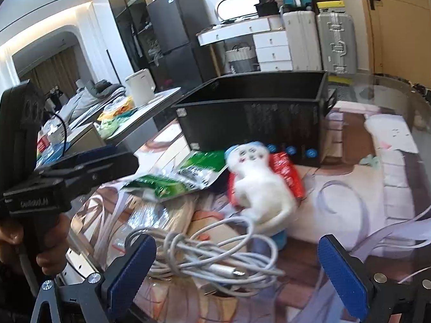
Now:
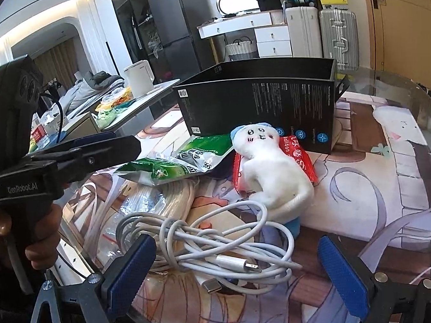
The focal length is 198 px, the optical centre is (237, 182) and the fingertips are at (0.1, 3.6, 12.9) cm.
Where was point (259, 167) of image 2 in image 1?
[248, 186]
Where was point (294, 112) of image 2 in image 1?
[284, 131]
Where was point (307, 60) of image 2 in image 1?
[298, 76]
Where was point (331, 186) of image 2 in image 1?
[318, 199]
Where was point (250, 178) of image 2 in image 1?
[241, 197]
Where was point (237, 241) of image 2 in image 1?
[229, 251]
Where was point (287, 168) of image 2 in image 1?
[273, 188]
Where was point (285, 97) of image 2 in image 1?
[275, 117]
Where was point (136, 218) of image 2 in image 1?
[143, 231]
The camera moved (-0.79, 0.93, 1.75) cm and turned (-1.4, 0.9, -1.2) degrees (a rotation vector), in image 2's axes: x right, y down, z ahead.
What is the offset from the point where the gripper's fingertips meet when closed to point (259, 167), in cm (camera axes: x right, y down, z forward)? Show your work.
In image 1: (248, 186)
Lens distortion: small
Corrected for the turn = (248, 186) rotated by (1.4, -0.9, 1.2) degrees = (245, 181)
Parallax in x = 245 − 259 = -14 px
Pixels from centre = 245 − 237 = 8 px
Depth = (focal length × move right − pixels from centre × move ahead) ÷ parallax = (198 × (-0.79) − 8 × 1.75) ÷ (-14) = (-156.42 − 14) ÷ (-14) = -170.42 ÷ (-14) = 12.2 cm
Right of the camera = (x − centre x) × depth ÷ focal length = (259 − 237) × 12.2 ÷ 198 = 1.4 cm
Down from the camera = (y − centre y) × depth ÷ focal length = (167 − 182) × 12.2 ÷ 198 = -0.9 cm
Offset = (right, down, depth) − fingertips = (1.4, -0.9, 12.2) − (0.1, 3.6, 12.9) = (1.3, -4.5, -0.7) cm
Between the fingers? no
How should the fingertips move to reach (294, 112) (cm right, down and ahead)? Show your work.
In image 1: (284, 131)
Lens distortion: too large to triangulate
Depth by eye ≈ 16.4 cm
Right of the camera ≈ 5.1 cm
Down from the camera ≈ -6.2 cm
Offset = (right, down, depth) − fingertips = (5.1, -6.2, 16.4) − (0.1, 3.6, 12.9) = (5.0, -9.8, 3.5) cm
Between the fingers? no
